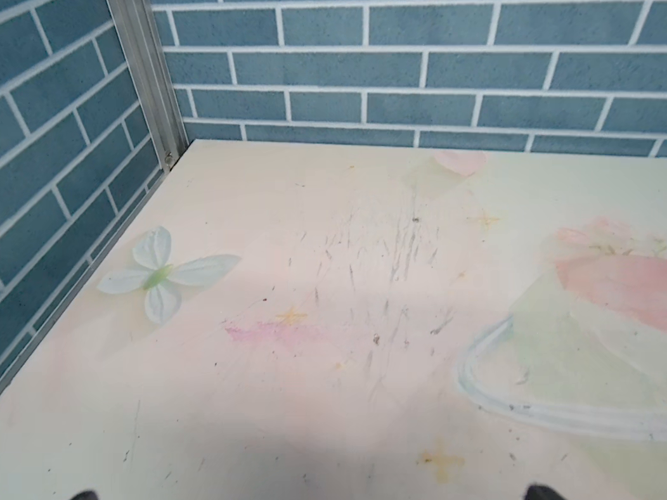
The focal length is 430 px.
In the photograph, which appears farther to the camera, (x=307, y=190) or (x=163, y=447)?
(x=307, y=190)

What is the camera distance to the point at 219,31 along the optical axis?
1.553ft

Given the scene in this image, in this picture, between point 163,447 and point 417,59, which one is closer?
point 163,447

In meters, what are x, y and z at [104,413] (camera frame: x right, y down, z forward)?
(-0.149, 0.099, 0.267)

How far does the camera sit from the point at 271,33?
466 millimetres

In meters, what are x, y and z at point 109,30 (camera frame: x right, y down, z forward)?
(-0.238, -0.216, 0.441)

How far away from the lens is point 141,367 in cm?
29.2

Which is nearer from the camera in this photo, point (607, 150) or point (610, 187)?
point (610, 187)

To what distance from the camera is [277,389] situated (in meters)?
0.275

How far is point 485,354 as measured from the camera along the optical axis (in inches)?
11.33

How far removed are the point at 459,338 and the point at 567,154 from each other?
272 mm

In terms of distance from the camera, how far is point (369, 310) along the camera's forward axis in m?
0.318

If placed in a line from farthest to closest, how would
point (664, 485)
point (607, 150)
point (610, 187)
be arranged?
1. point (607, 150)
2. point (610, 187)
3. point (664, 485)

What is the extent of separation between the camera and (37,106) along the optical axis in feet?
1.187

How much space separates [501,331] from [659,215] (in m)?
0.204

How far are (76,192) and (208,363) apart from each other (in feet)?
0.795

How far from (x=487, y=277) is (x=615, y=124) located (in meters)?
0.261

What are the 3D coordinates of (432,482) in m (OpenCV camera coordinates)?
(0.053, 0.118, 0.231)

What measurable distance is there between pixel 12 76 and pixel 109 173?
13.2 cm

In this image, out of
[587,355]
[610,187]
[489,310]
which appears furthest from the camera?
[610,187]

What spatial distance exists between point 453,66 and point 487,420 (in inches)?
13.38

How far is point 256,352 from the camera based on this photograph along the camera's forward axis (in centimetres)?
29.6

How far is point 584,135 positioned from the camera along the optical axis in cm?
48.0
